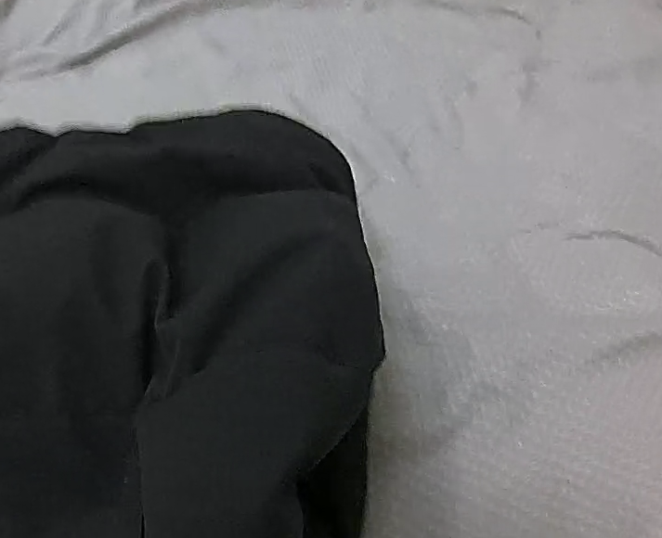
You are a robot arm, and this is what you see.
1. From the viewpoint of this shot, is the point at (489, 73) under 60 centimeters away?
yep
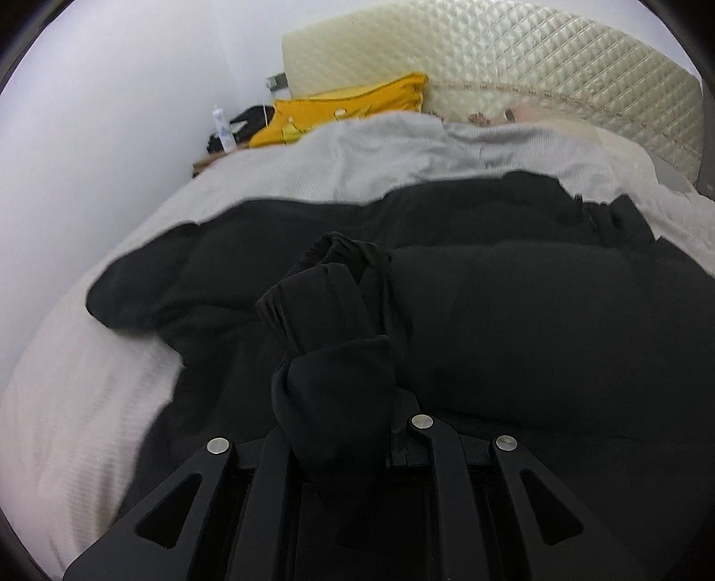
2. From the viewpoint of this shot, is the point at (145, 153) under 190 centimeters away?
yep
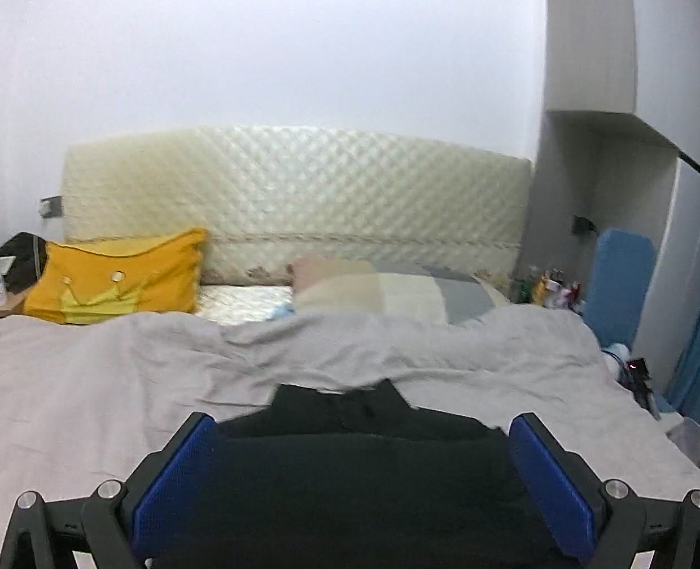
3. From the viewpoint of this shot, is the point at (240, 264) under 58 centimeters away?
nope
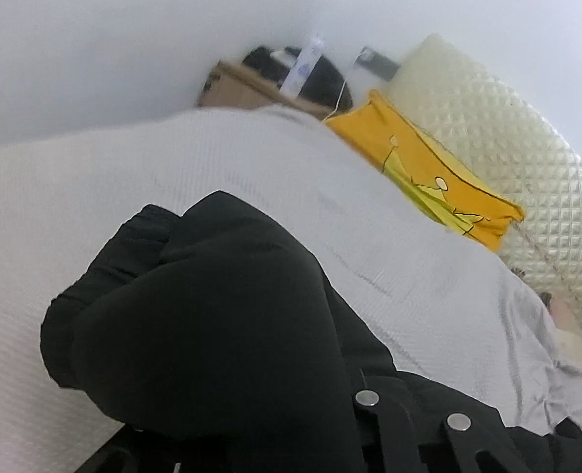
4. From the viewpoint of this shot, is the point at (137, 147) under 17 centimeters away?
nope
